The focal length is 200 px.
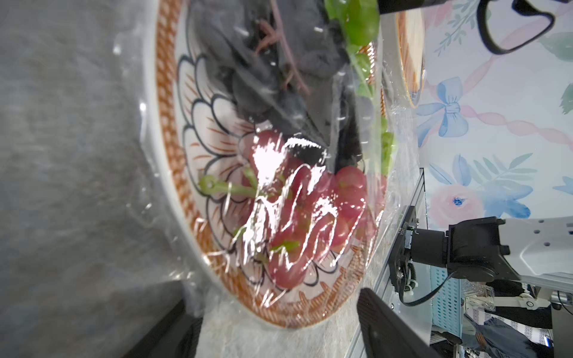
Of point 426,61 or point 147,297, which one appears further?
point 426,61

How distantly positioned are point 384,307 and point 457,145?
2.198 feet

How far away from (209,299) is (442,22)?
0.723m

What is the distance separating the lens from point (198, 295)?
8.8 cm

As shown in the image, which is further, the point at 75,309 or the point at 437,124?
the point at 437,124

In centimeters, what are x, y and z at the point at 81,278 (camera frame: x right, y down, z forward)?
(-6.7, 3.0, 6.7)

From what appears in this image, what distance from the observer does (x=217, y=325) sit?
103 millimetres

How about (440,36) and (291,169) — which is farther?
(440,36)

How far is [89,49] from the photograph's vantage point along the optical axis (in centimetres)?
6.7

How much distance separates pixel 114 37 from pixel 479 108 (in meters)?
0.715

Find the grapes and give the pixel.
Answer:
(347, 198)

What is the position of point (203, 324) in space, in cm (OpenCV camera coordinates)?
(-3.8, 6.5, 9.8)

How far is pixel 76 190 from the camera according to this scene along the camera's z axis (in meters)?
0.066

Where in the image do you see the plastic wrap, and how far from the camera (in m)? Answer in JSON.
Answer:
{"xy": [278, 198], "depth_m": 0.098}

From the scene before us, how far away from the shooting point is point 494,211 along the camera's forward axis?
557 mm

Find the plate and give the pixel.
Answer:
(164,130)

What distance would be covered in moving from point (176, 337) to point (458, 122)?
0.722 m

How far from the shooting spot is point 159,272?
8.4 centimetres

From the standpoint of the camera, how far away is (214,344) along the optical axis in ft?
0.335

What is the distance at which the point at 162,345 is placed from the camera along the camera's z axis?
6.3cm
